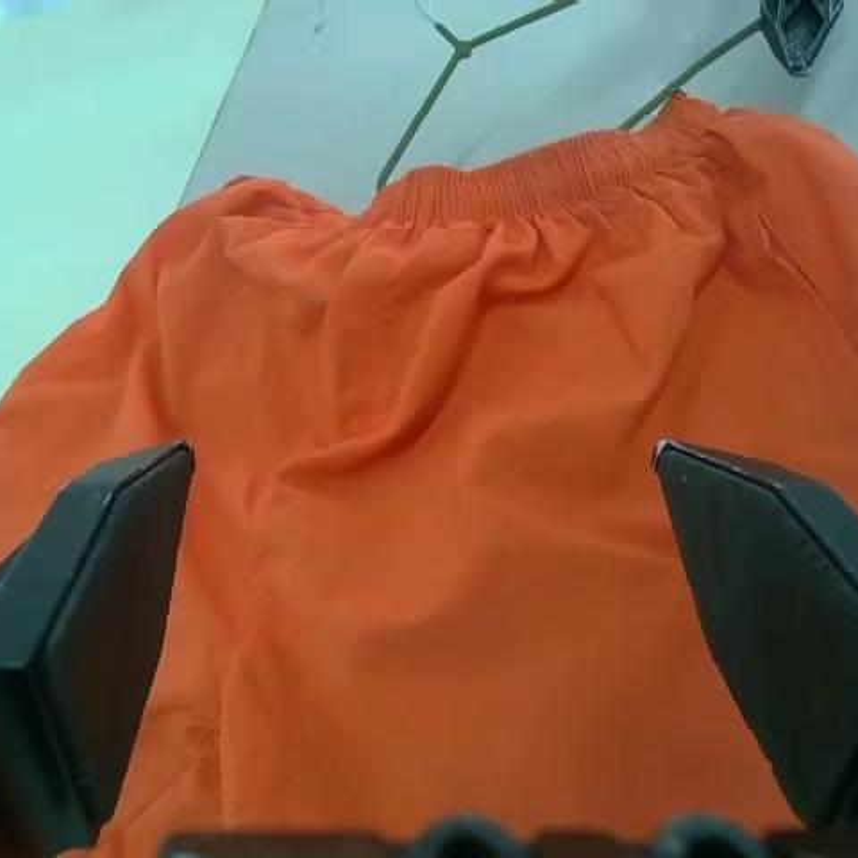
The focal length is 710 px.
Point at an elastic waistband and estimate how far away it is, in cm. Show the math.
Position in the image: (558, 174)
Endpoints: (360, 225), (707, 125)
Size in pixels = √((707 − 360)² + (225 − 125)²) = 361 px
Physical size ≈ 15.2 cm
Distance = focal length × physical size / size in pixels = 710 × 15.2 / 361 = 29.9 cm
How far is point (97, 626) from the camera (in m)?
0.069
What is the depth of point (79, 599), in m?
0.065
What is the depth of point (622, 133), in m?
0.299
